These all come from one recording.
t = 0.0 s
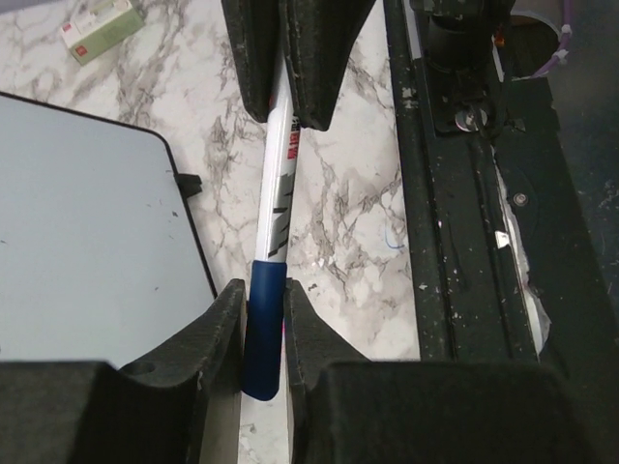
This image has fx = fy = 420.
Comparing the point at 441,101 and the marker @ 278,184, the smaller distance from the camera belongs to the marker @ 278,184.
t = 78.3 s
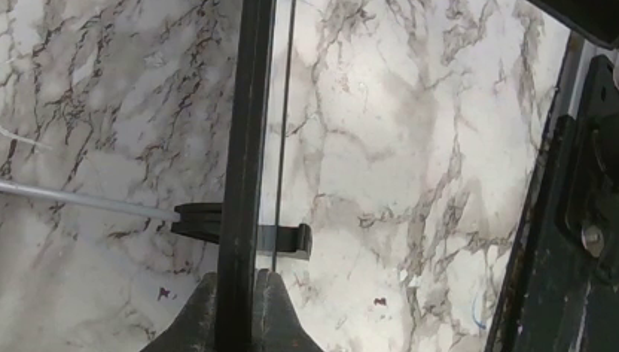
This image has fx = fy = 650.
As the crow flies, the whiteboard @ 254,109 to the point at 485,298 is 14.3 inches.
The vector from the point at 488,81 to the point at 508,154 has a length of 2.2 inches.
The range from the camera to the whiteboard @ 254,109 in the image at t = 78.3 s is 4.1 inches.
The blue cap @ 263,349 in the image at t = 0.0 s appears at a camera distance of 4.8 inches.
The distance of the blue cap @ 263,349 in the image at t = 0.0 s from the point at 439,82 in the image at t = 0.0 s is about 16.4 inches.
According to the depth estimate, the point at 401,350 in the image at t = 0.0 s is 14.4 inches from the camera.
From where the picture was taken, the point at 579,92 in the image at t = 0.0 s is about 16.7 inches away.
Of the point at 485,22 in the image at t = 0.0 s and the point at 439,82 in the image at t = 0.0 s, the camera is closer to the point at 485,22 in the image at t = 0.0 s.
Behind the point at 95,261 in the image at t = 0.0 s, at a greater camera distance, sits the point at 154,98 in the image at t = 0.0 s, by 8.5 inches.
